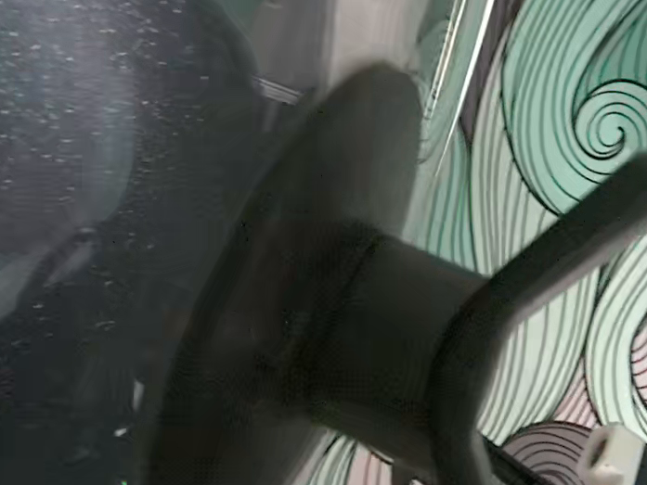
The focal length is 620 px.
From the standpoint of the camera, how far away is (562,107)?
54.9cm

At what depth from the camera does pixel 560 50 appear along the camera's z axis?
1.814 feet

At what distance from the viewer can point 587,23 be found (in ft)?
1.79

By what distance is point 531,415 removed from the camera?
0.54 metres

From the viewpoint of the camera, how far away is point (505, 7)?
575mm

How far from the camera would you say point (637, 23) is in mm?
527
